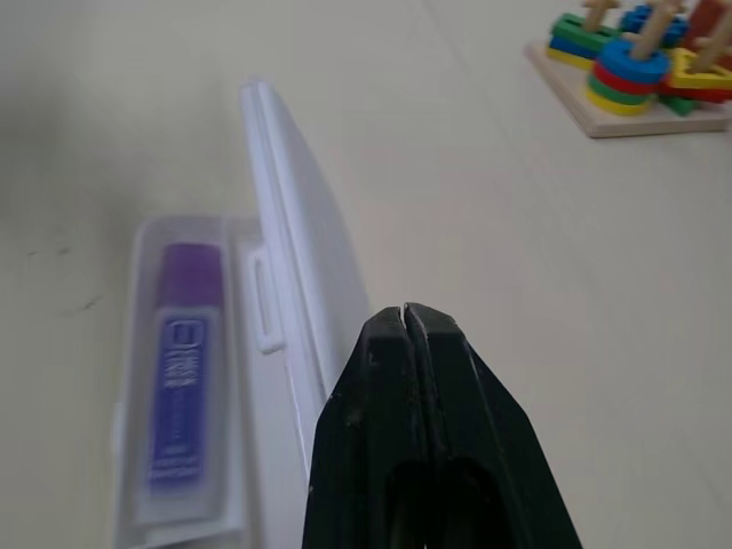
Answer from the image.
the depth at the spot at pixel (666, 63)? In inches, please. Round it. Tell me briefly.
From the viewpoint of this photo, the spot at pixel (666, 63) is 13 in away.
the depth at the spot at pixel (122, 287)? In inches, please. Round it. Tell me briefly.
From the viewpoint of this photo, the spot at pixel (122, 287) is 8 in away.
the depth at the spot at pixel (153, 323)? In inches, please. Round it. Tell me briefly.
From the viewpoint of this photo, the spot at pixel (153, 323) is 8 in away.
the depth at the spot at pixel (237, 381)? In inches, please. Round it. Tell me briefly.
From the viewpoint of this photo, the spot at pixel (237, 381) is 8 in away.
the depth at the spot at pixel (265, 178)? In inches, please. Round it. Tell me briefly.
From the viewpoint of this photo, the spot at pixel (265, 178) is 5 in away.
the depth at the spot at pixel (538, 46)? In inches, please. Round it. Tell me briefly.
From the viewpoint of this photo, the spot at pixel (538, 46) is 16 in away.
